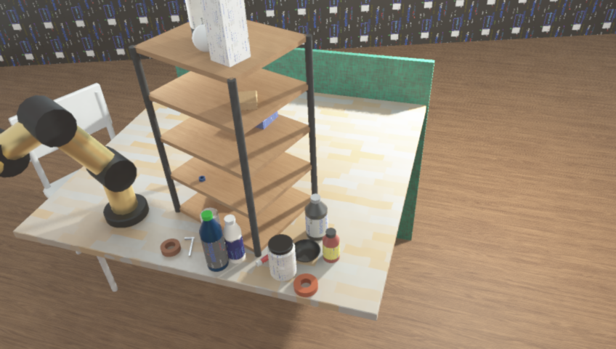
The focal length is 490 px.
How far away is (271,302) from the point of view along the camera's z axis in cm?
233.8

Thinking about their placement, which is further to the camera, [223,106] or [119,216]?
[119,216]

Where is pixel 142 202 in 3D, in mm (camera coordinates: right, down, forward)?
(-549, 93, 1623)

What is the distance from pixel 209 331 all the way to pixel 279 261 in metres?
1.083

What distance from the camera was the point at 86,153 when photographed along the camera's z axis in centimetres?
138.8

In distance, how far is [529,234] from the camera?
2.614m

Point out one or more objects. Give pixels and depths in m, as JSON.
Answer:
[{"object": "bottle", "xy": [233, 240], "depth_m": 1.383}]

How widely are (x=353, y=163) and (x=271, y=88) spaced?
55.2 cm

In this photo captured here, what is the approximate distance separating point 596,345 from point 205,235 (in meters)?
1.783

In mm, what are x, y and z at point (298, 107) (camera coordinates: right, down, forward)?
(-40, -294, 2136)

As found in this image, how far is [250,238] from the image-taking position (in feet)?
4.926

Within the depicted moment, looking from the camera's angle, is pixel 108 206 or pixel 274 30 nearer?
pixel 274 30

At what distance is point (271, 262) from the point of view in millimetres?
1344

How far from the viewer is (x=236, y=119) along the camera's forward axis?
1.160 m

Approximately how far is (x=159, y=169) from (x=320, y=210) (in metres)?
0.714

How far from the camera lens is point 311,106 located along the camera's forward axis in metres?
1.411

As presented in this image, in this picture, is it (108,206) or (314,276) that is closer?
(314,276)

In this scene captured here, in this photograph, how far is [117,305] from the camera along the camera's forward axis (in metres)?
2.358
